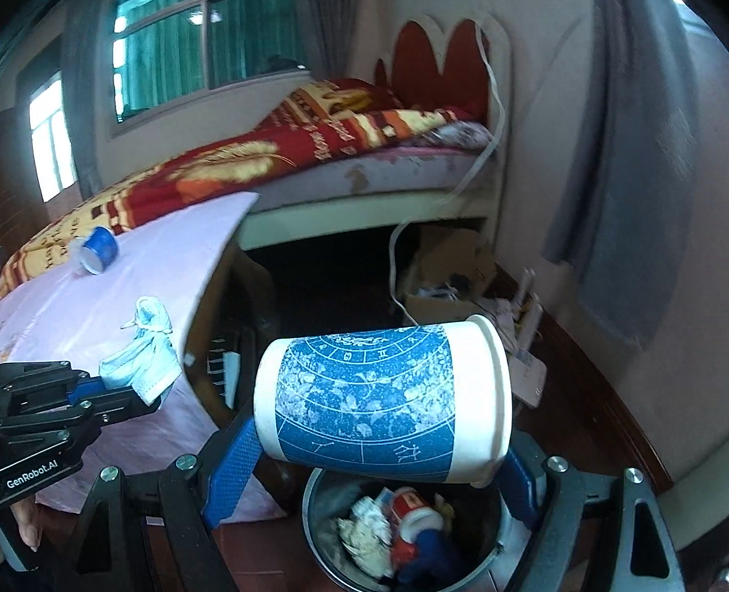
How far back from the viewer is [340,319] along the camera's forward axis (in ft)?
2.99

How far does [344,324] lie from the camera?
0.89 m

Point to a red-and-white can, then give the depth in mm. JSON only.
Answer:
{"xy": [409, 517], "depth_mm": 342}

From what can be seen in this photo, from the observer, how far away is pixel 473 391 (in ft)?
0.26

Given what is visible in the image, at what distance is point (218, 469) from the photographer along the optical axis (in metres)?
0.07

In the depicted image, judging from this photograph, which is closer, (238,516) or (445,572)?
(445,572)

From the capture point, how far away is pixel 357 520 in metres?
0.37

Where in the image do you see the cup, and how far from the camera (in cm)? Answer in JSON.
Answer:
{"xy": [381, 403], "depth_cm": 8.4}

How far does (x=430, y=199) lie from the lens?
82.1cm

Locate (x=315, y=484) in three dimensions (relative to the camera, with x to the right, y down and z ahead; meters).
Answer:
(-0.058, 0.217, 0.292)

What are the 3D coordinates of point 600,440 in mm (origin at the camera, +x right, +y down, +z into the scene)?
(571, 333, 486)

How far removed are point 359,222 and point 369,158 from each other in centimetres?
18.5

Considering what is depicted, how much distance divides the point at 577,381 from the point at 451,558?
0.58 meters

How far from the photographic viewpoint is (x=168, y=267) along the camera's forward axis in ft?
1.12

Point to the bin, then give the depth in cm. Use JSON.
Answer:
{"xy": [312, 515], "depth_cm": 26.4}

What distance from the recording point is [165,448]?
0.774 feet

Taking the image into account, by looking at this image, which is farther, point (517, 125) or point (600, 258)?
point (517, 125)

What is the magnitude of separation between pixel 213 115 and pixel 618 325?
232.4 cm

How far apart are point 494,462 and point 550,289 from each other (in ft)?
2.75

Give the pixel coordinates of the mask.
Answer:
[141, 365]

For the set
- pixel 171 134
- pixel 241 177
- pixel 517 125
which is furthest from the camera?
pixel 171 134
